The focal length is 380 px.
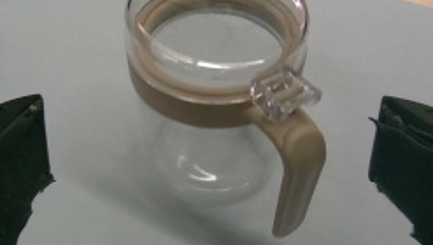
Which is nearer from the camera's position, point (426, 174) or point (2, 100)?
point (426, 174)

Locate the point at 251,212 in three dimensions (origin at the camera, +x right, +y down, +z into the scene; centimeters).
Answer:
(1.9, 5.0, 22.0)

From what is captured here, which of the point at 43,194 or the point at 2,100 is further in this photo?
the point at 2,100

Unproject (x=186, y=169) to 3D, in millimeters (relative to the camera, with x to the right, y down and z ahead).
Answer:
(-19, 28, 234)

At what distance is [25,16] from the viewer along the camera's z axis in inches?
12.29

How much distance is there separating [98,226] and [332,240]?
12.5 centimetres

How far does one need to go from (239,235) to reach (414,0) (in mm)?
279

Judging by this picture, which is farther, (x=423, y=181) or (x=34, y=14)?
(x=34, y=14)

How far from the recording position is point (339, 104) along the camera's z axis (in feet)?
0.88

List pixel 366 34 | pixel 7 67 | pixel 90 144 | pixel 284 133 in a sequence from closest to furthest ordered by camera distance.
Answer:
pixel 284 133, pixel 90 144, pixel 7 67, pixel 366 34

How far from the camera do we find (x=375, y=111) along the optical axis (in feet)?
0.87

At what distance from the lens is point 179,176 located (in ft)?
0.76

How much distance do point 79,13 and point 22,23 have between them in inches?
1.97

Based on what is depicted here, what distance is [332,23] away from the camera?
319mm

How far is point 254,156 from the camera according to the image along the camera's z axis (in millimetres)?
241

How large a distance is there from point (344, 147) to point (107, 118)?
0.504 feet

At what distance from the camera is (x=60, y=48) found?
29.1 cm

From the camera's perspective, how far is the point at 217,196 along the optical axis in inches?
8.84

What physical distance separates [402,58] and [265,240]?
0.592 ft

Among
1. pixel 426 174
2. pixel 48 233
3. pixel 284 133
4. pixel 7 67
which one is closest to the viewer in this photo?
pixel 426 174

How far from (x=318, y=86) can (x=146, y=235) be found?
155 millimetres

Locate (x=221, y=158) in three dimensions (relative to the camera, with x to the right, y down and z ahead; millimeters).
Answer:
(3, 22, 240)

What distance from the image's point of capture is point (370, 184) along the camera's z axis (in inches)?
9.21
